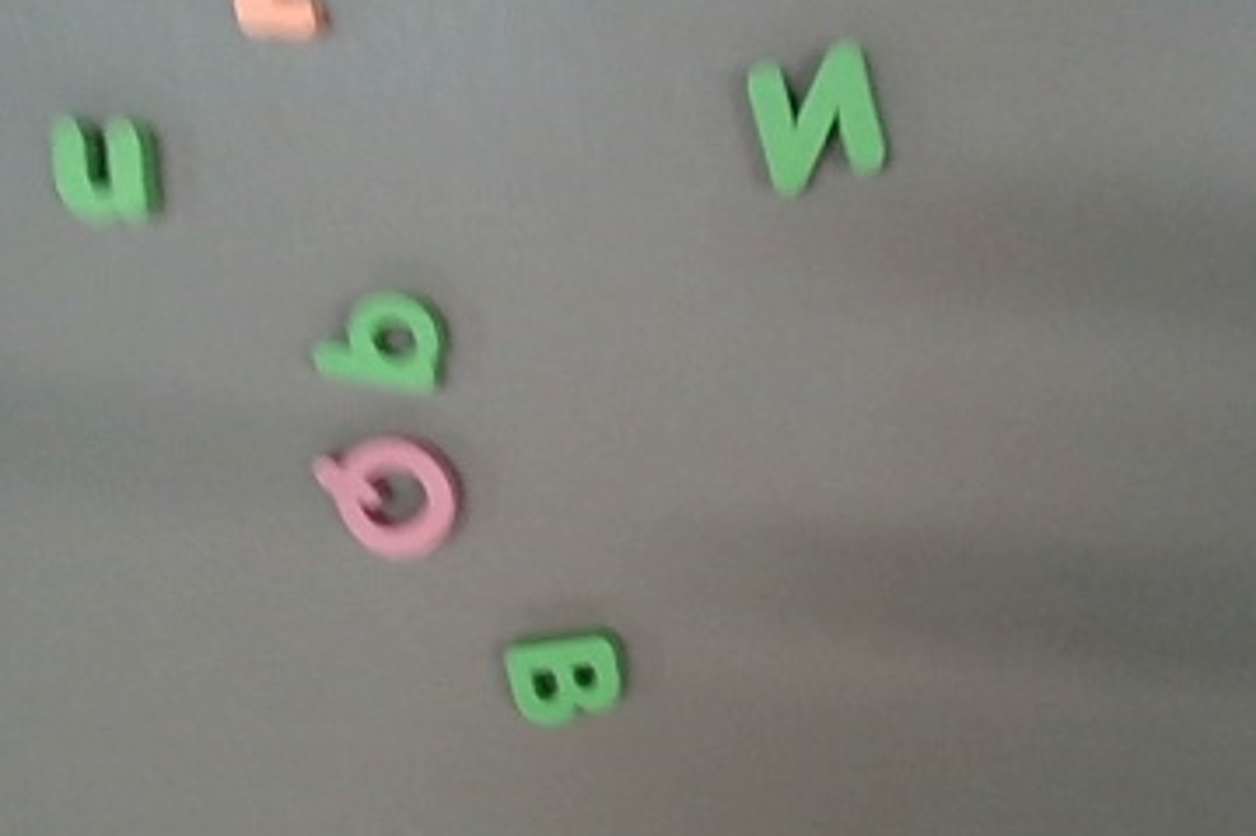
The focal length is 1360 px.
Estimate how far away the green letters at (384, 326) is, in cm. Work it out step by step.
True span ≈ 2.6 cm
Endpoints: (373, 387), (391, 291)
Span in the image = √((391 − 373)² + (387 − 291)²) = 98 px
Depth = focal length × true span / span in the image = 1360 × 2.6 / 98 = 36.1 cm
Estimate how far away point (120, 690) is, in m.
0.395
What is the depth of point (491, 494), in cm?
37.7
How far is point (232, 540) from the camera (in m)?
0.382
